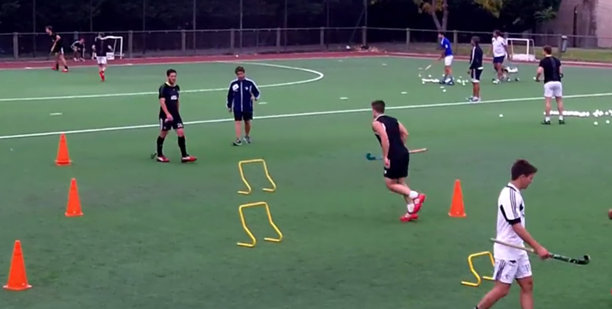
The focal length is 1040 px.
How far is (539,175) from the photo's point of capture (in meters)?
17.7

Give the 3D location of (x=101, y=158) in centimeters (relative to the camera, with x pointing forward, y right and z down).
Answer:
(1959, -385, 8)

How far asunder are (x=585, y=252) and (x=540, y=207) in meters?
2.75

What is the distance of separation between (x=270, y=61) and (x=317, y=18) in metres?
11.6

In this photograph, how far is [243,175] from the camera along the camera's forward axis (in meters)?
17.1

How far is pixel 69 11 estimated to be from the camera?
175ft

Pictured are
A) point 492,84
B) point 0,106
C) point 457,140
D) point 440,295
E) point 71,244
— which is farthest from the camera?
point 492,84

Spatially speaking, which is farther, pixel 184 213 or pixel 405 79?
pixel 405 79

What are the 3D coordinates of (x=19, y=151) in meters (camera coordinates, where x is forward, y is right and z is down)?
(20.27, -5.56, -0.05)

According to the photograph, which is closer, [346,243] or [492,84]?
[346,243]

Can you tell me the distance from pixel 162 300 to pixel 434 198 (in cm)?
660

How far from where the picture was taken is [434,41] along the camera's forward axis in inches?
2534

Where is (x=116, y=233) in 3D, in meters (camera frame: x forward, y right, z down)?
(13.12, -2.39, 1.00)

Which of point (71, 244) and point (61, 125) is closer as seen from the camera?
point (71, 244)

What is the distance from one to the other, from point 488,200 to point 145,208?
5057mm

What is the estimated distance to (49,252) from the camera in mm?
12031

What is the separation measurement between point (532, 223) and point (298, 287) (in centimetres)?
447

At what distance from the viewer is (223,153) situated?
2039 cm

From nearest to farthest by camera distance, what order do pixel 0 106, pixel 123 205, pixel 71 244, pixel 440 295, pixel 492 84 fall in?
pixel 440 295 → pixel 71 244 → pixel 123 205 → pixel 0 106 → pixel 492 84

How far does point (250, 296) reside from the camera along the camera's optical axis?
10.3 m

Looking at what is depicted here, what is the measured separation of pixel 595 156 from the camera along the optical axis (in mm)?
20203

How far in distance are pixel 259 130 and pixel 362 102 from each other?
23.7 feet

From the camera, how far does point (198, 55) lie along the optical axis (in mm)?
56062
